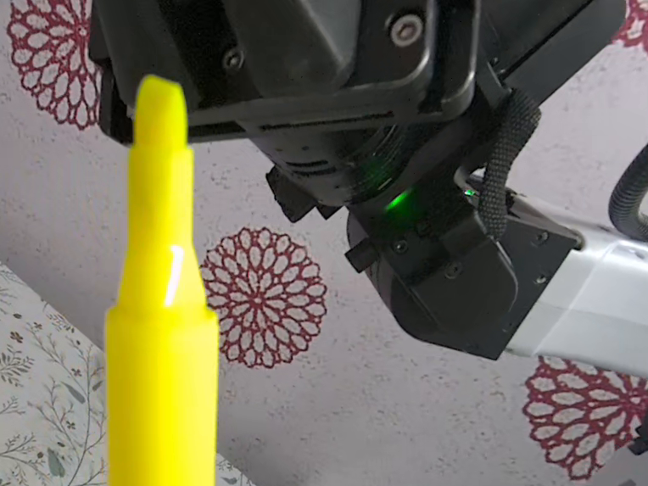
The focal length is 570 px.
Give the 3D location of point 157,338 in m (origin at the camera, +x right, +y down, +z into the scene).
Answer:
(-0.019, 0.010, 0.064)

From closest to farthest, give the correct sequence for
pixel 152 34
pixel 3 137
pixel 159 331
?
1. pixel 159 331
2. pixel 152 34
3. pixel 3 137

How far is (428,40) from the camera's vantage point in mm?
139

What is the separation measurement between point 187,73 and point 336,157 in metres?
0.075

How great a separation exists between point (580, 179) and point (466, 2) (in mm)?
581

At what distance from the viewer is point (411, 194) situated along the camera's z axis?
0.811 feet

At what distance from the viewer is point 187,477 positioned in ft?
0.217

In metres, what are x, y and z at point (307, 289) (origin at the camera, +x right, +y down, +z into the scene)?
(-0.025, 0.055, 0.720)

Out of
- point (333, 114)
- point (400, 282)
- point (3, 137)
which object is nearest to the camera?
point (333, 114)

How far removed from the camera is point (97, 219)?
72.1 cm

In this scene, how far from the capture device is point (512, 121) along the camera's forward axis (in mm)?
247

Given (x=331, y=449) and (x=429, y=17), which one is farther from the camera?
(x=331, y=449)

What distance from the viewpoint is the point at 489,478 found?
0.743 meters

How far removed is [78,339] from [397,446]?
16.64 inches

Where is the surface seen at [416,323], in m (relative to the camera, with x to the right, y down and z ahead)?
(0.036, 0.033, 0.259)

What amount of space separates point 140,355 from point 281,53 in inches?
3.26

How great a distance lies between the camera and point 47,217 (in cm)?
72.4

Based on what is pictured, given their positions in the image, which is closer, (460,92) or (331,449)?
(460,92)

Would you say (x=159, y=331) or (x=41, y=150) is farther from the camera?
(x=41, y=150)

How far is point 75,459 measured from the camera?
0.500 metres

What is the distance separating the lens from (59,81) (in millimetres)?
697

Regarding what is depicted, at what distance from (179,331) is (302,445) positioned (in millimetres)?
726

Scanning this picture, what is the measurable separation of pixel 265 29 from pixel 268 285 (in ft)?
1.988
